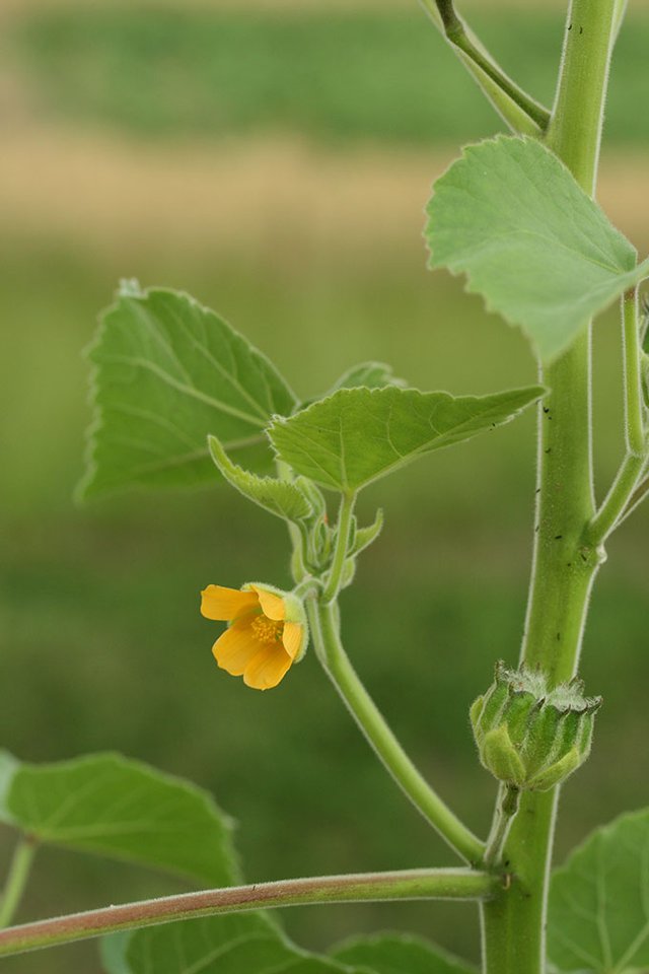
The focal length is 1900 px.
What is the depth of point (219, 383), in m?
0.38
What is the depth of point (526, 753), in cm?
30.0
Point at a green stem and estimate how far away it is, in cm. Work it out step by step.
Pixel: (385, 735)
Edges: (308, 603), (471, 862)
Span in pixels = √((471 - 308)² + (862 - 603)²) = 306 px
Real span ≈ 5.1 cm
Distance = focal length × real span / span in pixels = 1900 × 5.1 / 306 = 31.7 cm
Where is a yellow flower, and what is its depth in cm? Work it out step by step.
Pixel: (257, 632)
Edges: (220, 585), (287, 671)
Span in pixels = √((287 - 220)² + (671 - 585)²) = 109 px
Real span ≈ 1.9 cm
Distance = focal length × real span / span in pixels = 1900 × 1.9 / 109 = 33.1 cm
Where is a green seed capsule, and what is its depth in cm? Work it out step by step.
Pixel: (532, 728)
Edges: (470, 714), (590, 742)
Span in pixels = √((590 - 470)² + (742 - 714)²) = 123 px
Real span ≈ 2.0 cm
Distance = focal length × real span / span in pixels = 1900 × 2.0 / 123 = 30.9 cm
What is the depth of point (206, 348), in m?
0.38
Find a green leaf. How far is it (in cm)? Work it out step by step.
Pixel: (384, 430)
Edges: (277, 450), (543, 392)
Span in pixels = √((543 - 277)² + (450 - 392)²) = 272 px
Real span ≈ 4.3 cm
Distance = focal length × real span / span in pixels = 1900 × 4.3 / 272 = 30.0 cm
